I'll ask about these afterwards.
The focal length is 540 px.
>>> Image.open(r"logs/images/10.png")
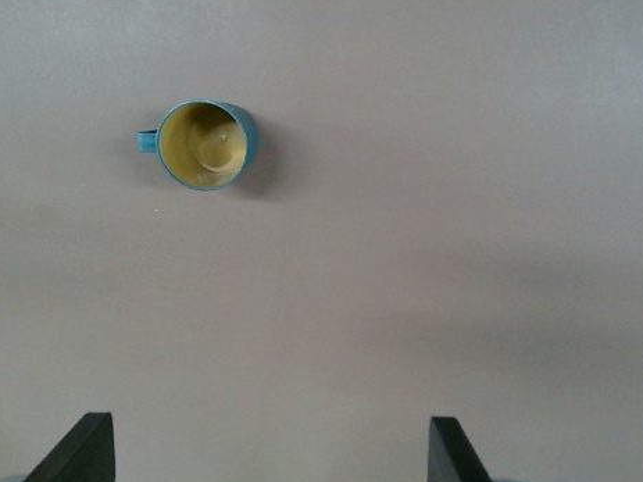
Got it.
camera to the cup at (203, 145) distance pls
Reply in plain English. Judging by eye, the cup at (203, 145) is 22.5 inches from the camera.
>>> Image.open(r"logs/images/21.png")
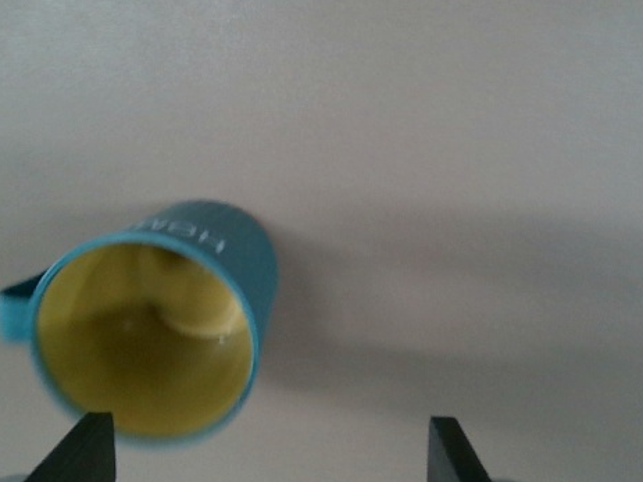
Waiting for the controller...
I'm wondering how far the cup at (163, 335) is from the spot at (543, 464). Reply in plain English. A string stretched from the spot at (543, 464) to the cup at (163, 335) would measure 8.7 inches.
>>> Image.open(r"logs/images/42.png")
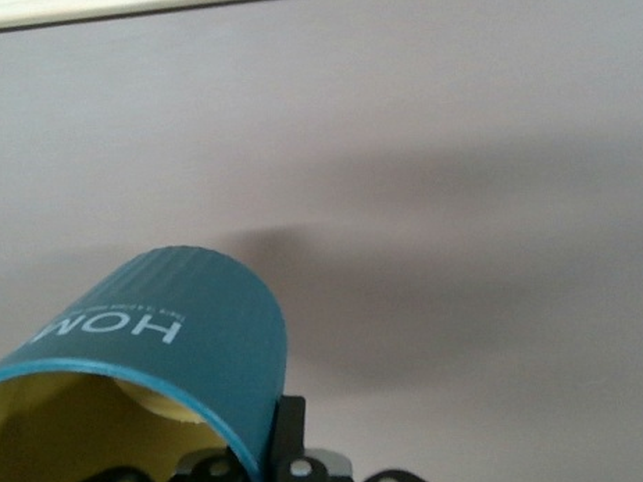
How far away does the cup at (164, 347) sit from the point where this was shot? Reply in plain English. The photo places the cup at (164, 347) at a depth of 4.7 inches.
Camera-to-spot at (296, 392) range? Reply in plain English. The distance between the lens and the spot at (296, 392) is 12.0 inches.
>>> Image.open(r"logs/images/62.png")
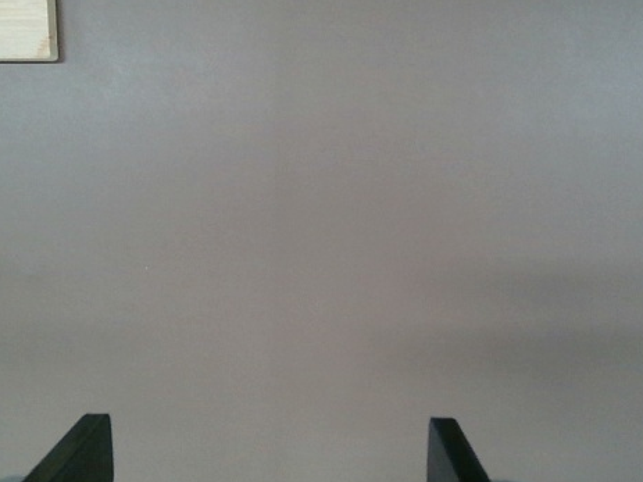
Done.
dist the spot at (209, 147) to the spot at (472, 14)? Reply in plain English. The distance separating the spot at (209, 147) and the spot at (472, 14) is roughly 11.9 inches.
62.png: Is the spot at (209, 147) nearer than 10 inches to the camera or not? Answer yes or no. no
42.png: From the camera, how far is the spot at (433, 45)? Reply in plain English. The distance from the camera to the spot at (433, 45) is 10.1 inches.
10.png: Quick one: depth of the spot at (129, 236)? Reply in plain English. The distance between the lens and the spot at (129, 236) is 23.6 inches.
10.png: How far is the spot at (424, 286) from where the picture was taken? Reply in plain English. The camera sees the spot at (424, 286) at a depth of 23.7 inches.
